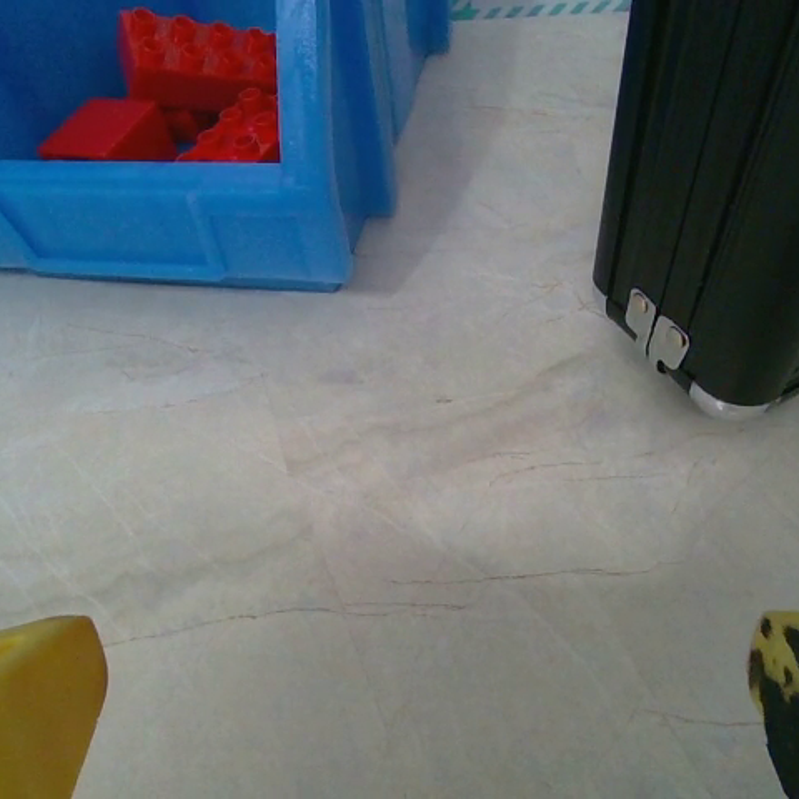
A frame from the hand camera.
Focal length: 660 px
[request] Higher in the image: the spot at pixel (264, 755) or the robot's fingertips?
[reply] The robot's fingertips.
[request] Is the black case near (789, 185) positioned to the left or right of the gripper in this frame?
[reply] Right.
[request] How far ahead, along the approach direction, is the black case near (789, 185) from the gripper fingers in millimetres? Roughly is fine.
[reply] ~59 millimetres.
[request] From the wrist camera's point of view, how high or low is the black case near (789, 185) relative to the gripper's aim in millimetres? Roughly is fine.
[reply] Up: 55 millimetres.
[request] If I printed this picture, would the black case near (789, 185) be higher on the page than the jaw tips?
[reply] Yes.
